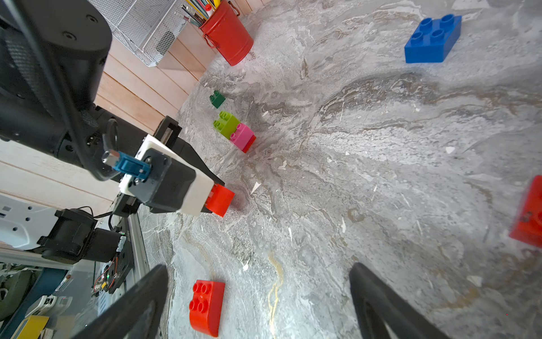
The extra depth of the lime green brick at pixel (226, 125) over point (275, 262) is three inches.
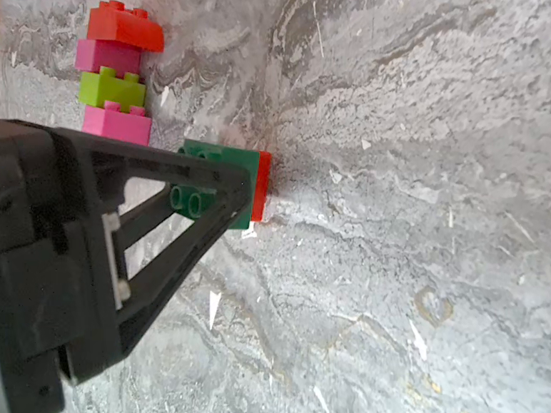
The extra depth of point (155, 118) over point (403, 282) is six inches.
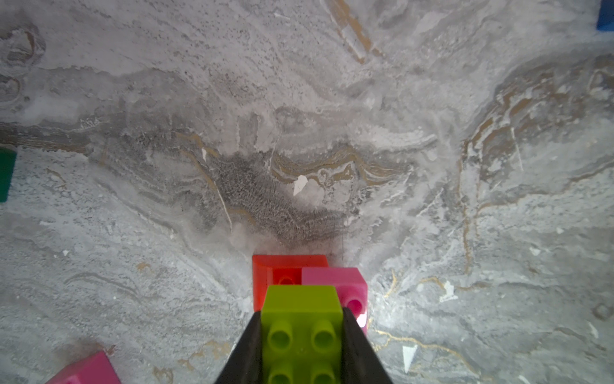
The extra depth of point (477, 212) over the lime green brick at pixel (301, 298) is two inches.
